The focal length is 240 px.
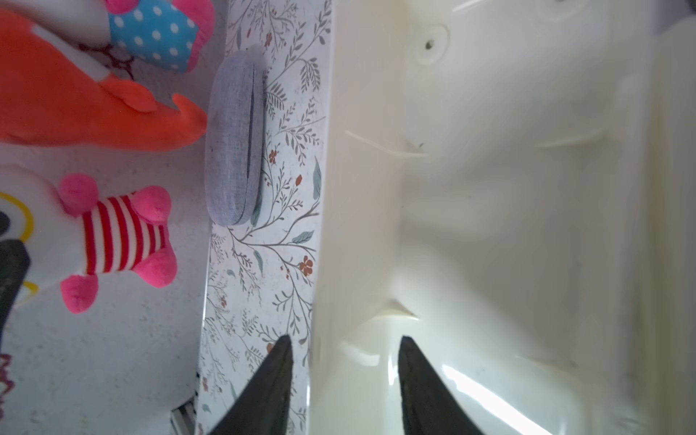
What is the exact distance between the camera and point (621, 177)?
0.090 meters

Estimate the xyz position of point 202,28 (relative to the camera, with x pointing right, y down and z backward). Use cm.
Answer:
(-16.9, -20.6, -29.0)

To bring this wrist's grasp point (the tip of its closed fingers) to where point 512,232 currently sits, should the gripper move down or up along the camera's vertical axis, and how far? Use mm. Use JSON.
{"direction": "up", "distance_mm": 43}

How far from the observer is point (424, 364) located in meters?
0.078

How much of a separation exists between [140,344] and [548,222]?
0.512m

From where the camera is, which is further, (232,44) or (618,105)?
(232,44)

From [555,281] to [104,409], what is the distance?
55.0 cm

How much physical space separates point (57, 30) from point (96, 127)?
83 millimetres

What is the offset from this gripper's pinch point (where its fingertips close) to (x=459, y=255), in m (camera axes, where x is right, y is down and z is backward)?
(0.059, -0.030, -0.032)

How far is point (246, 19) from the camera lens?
0.282 meters

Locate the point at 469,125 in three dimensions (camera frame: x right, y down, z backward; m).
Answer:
(0.063, -0.041, -0.123)

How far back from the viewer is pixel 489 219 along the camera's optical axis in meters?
0.118

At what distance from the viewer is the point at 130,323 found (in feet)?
1.172

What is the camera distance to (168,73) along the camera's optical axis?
0.305 m

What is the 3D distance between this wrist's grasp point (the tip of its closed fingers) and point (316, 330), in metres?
0.015

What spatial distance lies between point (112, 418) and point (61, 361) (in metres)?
0.116

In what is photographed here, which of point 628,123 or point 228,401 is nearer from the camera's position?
point 628,123

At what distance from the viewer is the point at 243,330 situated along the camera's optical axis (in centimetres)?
26.7

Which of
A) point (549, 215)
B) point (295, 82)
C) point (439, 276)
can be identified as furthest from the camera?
point (295, 82)

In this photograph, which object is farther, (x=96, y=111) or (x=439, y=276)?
(x=96, y=111)

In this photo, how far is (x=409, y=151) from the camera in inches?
5.65

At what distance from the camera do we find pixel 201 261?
40.6 centimetres

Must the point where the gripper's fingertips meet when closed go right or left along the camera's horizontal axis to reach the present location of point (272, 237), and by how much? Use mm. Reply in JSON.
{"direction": "left", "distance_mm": 70}

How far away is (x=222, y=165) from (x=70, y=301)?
20.4 cm

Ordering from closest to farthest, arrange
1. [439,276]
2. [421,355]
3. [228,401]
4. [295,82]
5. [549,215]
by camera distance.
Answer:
[421,355] < [549,215] < [439,276] < [295,82] < [228,401]

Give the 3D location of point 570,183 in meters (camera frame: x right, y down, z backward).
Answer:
(0.092, -0.011, -0.099)

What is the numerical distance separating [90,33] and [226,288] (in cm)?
28.1
